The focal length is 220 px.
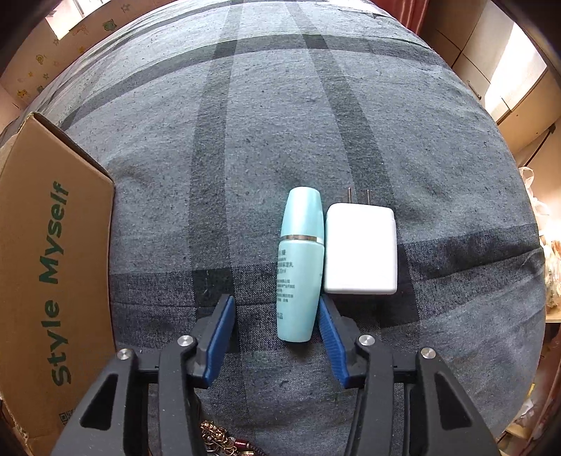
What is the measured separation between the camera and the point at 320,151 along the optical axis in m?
0.144

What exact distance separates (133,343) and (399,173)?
0.771 feet

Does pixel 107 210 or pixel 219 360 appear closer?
pixel 219 360

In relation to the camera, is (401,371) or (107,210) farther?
(107,210)

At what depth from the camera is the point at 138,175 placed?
0.150 metres

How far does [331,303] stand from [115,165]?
21.7 centimetres

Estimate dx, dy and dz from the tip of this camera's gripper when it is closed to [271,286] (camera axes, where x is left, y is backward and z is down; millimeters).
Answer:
(4, 2, -11)

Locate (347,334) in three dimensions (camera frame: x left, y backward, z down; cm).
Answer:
(-3.0, -8.1, 3.8)

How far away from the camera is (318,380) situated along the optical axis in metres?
0.112

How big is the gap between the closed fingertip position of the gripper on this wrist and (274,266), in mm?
23

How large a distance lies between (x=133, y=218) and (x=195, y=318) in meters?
0.092

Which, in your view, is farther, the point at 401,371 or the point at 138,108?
the point at 138,108

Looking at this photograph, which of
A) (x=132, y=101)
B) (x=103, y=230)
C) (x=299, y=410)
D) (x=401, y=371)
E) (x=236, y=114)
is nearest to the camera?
(x=401, y=371)

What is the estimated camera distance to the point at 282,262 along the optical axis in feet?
0.381

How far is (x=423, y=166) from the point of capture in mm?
137

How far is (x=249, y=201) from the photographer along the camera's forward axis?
138 millimetres

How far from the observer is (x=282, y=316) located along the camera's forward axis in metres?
0.110

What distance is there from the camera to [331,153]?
0.471ft

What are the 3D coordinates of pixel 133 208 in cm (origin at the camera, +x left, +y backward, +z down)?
(11.4, -14.3, -2.8)

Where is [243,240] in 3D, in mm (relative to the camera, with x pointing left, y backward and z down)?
(21, -132, -1)

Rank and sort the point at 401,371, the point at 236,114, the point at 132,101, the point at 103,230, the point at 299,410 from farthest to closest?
1. the point at 132,101
2. the point at 236,114
3. the point at 103,230
4. the point at 299,410
5. the point at 401,371

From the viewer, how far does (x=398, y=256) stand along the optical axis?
12.5cm

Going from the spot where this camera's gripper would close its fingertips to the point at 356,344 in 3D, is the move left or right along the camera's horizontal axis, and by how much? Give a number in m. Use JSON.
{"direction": "right", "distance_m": 0.030}

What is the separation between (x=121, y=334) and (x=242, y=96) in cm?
22.3

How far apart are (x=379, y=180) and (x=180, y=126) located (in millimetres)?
170

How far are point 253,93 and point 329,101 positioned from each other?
6.9 cm

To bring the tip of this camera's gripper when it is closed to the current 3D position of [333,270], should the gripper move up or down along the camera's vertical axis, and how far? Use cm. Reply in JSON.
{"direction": "up", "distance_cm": 2.2}
